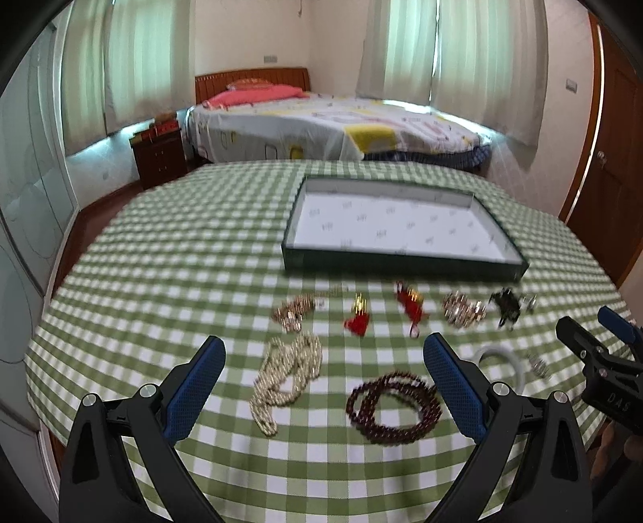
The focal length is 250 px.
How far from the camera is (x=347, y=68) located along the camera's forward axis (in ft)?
6.278

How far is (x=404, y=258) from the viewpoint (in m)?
0.260

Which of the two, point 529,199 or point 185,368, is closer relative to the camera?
point 185,368

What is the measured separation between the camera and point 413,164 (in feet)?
2.082

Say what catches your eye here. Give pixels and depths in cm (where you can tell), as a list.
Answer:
- empty dark green tray [402, 262]: 26.3 cm
- dark red bead bracelet [396, 406]
- pearl necklace [287, 372]
- green checked tablecloth [161, 258]: 29.6 cm
- nightstand [159, 157]: 157.7 cm
- bed [330, 125]: 66.2 cm

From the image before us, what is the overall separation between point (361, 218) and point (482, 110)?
167.4cm

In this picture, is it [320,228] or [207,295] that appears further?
[320,228]

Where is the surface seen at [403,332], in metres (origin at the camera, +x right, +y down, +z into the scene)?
(0.076, 0.061, 0.225)

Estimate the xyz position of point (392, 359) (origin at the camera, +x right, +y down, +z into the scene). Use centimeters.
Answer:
(5.9, 8.0, 20.4)

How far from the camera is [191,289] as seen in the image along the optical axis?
0.257 metres

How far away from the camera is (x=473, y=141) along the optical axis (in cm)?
119.9

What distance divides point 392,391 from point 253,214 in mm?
322

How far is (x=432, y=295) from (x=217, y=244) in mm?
285

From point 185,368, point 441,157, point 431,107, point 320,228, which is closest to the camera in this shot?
point 185,368

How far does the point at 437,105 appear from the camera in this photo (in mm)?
1464

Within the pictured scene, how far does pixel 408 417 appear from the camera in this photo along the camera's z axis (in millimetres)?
163

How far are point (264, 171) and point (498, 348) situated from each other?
0.547 m

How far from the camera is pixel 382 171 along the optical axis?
1.773ft
